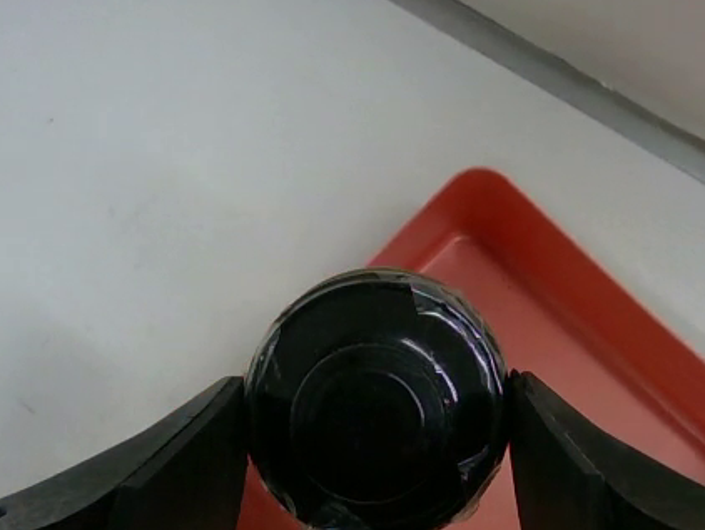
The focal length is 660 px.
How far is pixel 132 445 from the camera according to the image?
0.339ft

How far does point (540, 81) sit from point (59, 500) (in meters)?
0.324

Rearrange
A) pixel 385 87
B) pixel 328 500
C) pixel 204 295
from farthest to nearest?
1. pixel 385 87
2. pixel 204 295
3. pixel 328 500

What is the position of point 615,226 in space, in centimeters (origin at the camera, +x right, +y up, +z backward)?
(12.7, 1.9, -31.1)

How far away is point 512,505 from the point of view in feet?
0.890

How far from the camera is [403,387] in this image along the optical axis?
0.126m

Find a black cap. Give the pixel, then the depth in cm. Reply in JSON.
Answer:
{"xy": [376, 405], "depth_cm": 12.6}

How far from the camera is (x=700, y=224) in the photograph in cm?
30.9

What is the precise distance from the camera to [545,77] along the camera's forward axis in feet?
1.141

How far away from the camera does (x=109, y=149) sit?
348mm

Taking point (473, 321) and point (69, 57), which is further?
point (69, 57)

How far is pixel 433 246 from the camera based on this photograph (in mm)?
300

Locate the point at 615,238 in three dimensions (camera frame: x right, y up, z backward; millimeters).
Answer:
(126, 13, -309)

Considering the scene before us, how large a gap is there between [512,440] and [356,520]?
35 mm

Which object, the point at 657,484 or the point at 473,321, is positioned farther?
the point at 473,321

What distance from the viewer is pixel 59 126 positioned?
0.356 meters

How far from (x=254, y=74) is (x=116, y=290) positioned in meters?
0.132
